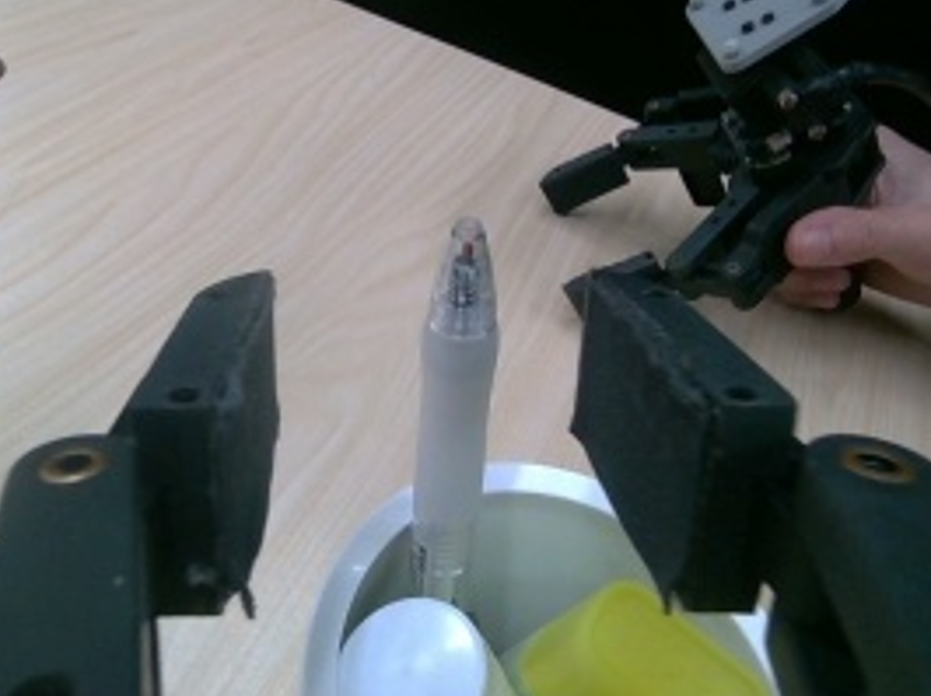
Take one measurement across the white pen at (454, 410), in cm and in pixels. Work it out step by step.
Real size ≈ 1.0 cm
Edge pixels: (421, 408), (488, 412)
Size in pixels = √((488 - 421)² + (412 - 408)²) = 67 px
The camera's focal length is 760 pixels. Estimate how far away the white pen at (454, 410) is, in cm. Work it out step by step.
Depth = focal length × real size / size in pixels = 760 × 1.0 / 67 = 11.3 cm
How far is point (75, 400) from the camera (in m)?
0.260
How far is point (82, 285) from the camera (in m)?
0.300
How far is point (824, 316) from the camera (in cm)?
36.7
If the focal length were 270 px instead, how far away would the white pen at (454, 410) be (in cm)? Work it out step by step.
Depth = focal length × real size / size in pixels = 270 × 1.0 / 67 = 4.0 cm
